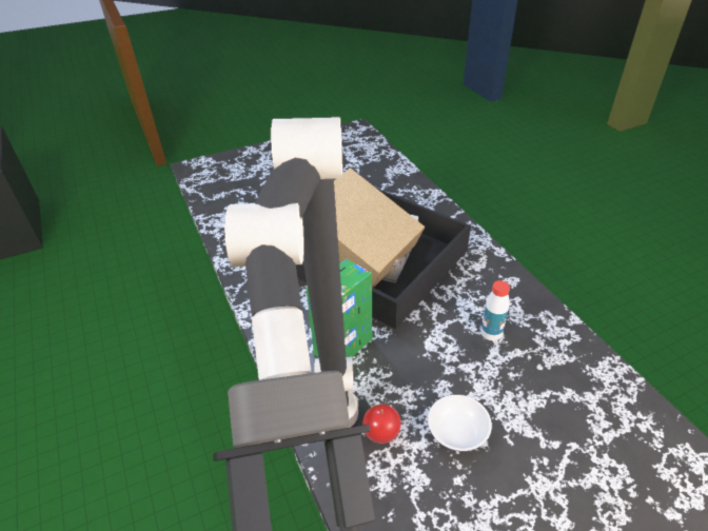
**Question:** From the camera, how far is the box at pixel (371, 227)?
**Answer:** Roughly 44in from the viewpoint.

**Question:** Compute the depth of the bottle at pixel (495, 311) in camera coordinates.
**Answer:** That's 39in.

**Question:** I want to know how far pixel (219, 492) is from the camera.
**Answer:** It's 59in away.

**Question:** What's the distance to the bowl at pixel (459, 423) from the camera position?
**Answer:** I'd say 36in.

